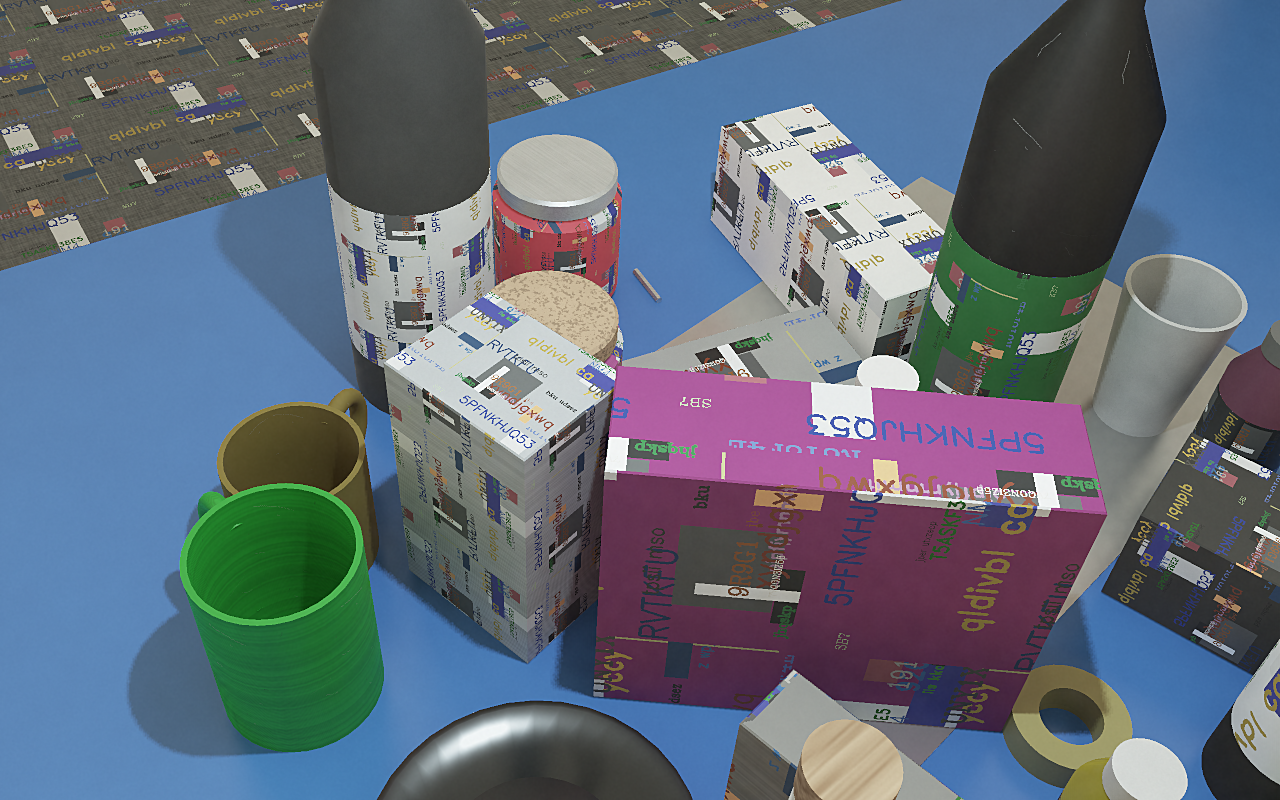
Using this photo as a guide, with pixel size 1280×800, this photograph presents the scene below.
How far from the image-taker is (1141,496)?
76.6 centimetres

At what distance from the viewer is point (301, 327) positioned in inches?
32.73

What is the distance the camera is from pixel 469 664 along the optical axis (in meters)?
0.662

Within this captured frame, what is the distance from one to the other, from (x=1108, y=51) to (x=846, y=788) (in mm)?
383

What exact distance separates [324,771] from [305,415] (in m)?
0.184

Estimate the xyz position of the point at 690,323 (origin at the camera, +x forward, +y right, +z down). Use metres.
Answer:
(0.854, 0.034, -0.051)

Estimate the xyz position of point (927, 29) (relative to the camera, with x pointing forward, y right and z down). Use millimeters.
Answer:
(1143, 256, -330)

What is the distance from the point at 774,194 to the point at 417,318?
257 mm

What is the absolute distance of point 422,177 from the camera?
654 millimetres

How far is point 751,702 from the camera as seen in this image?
0.645 meters

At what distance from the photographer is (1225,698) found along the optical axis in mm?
671

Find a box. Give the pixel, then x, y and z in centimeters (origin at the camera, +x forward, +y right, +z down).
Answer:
(826, 227), at (80.1, 11.6, -10.7)

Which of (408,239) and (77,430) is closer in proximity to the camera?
(408,239)

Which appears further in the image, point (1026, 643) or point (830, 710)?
point (1026, 643)

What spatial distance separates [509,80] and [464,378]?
166.9cm

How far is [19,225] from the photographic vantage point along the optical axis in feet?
5.999

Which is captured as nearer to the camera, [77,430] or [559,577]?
[559,577]

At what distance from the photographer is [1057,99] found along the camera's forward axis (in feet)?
1.979
